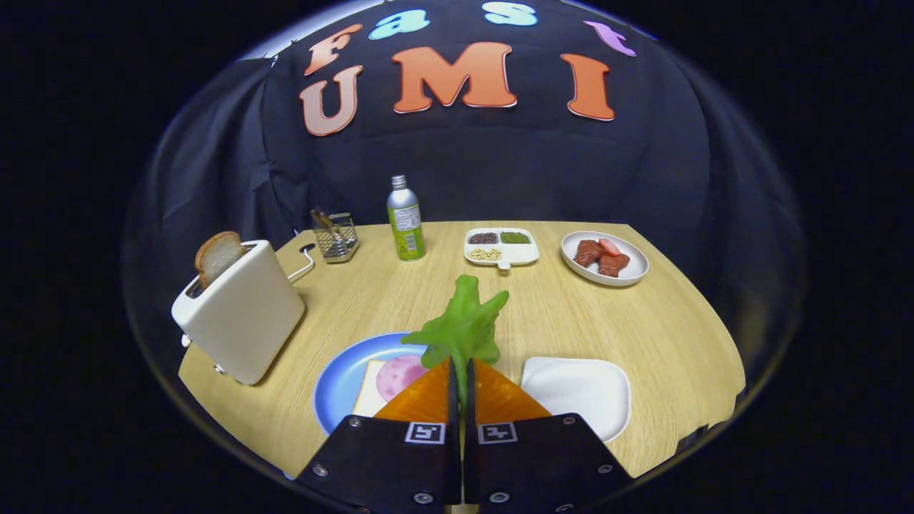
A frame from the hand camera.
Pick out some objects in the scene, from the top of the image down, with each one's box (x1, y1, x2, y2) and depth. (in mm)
green bottle: [387, 175, 425, 261]; 453 mm
metal wire basket: [313, 213, 360, 263]; 513 mm
white divided dish: [464, 228, 539, 270]; 496 mm
white divided dish: [561, 231, 649, 286]; 421 mm
red-brown meat piece: [573, 240, 606, 268]; 462 mm
red-brown meat piece: [598, 253, 631, 278]; 424 mm
blue plate: [313, 332, 427, 435]; 217 mm
pink ham slice: [376, 355, 427, 401]; 240 mm
white divided dish: [521, 357, 631, 443]; 207 mm
white bread slice: [352, 359, 387, 417]; 201 mm

